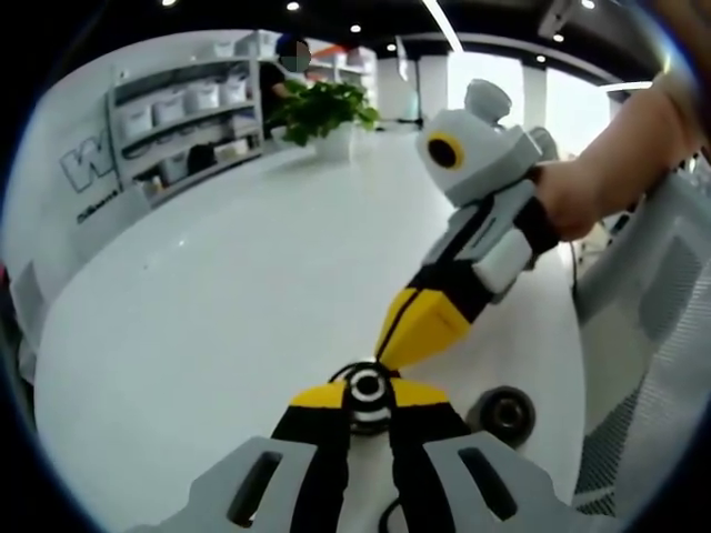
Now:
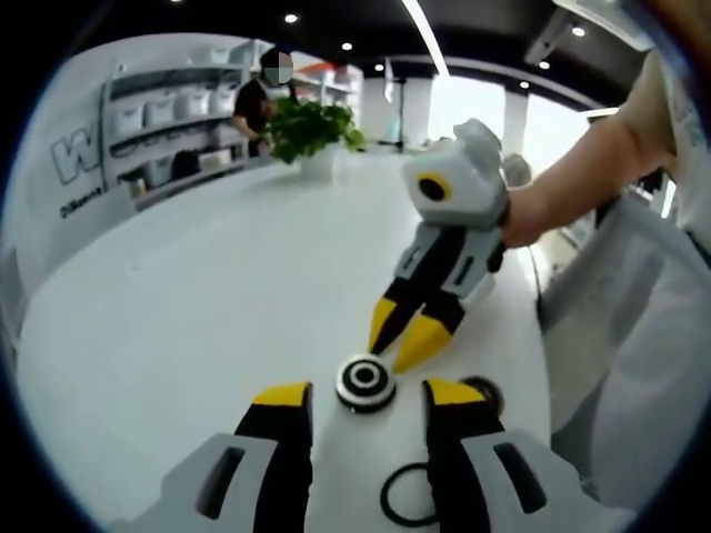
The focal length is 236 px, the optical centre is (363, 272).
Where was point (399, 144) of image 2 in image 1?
[419, 122]
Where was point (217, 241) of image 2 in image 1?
[225, 233]
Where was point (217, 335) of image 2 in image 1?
[216, 338]
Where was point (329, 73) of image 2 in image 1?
[340, 56]
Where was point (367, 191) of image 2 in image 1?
[386, 170]
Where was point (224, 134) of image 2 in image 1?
[239, 125]
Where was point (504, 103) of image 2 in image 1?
[523, 78]
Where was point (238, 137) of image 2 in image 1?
[253, 126]
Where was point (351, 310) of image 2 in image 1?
[363, 306]
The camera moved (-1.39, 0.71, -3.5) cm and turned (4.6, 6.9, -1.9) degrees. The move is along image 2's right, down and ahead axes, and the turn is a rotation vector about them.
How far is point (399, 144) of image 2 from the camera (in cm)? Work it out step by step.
Same point in image 1: (419, 122)
Lens distortion: too large to triangulate
Depth by eye ≈ 187.3 cm
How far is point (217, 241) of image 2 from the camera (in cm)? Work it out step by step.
Same point in image 1: (225, 233)
Lens distortion: too large to triangulate
Depth by eye ≈ 36.1 cm
